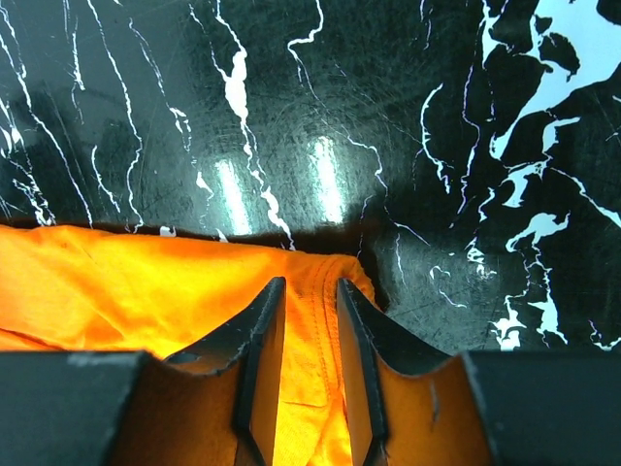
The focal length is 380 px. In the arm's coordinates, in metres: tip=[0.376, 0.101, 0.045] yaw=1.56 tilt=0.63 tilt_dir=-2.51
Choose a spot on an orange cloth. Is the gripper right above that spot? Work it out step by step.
Orange cloth: pixel (117, 282)
Where the gripper would land: (310, 286)
Offset right in the image: about -0.147 m
Offset up in the image: about -0.042 m
Image right, in the arm's axes = (cos(yaw), sin(yaw)) = (cos(1.56), sin(1.56)) = (0.011, 1.000)
Image up, in the arm's axes = (-sin(yaw), cos(yaw)) = (-1.000, 0.011)
Move = offset right * image right + offset up * image up = -0.147 * (0.011, 1.000) + (-0.042) * (-1.000, 0.011) = (0.040, -0.147) m
Target = tip + move = (0.376, 0.101) + (0.040, -0.147) = (0.416, -0.046) m
Length of the move = sqrt(0.040^2 + (-0.147)^2) = 0.152 m
Lined up (within 0.02 m)? 0.152 >= 0.02, so no
